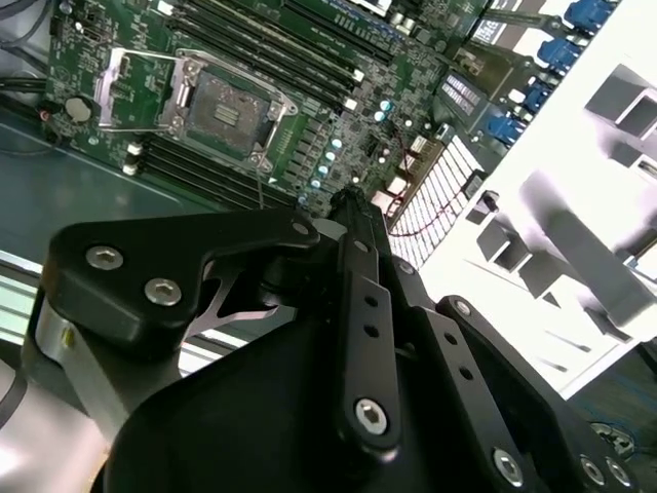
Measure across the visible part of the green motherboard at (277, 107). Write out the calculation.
Actual size ≈ 31.5 cm
Endpoints: (52, 107), (432, 107)
Size in pixels = 432 − 52 = 380 px
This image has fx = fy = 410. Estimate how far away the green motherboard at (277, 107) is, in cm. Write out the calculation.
Distance from the camera = focal length × actual size / size in pixels = 410 × 31.5 / 380 = 34.0 cm
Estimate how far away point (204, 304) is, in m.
0.10
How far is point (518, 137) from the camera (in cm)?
18.9
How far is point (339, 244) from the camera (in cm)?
12.1
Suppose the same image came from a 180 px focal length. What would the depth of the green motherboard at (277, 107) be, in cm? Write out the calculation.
Distance from the camera = focal length × actual size / size in pixels = 180 × 31.5 / 380 = 14.9 cm
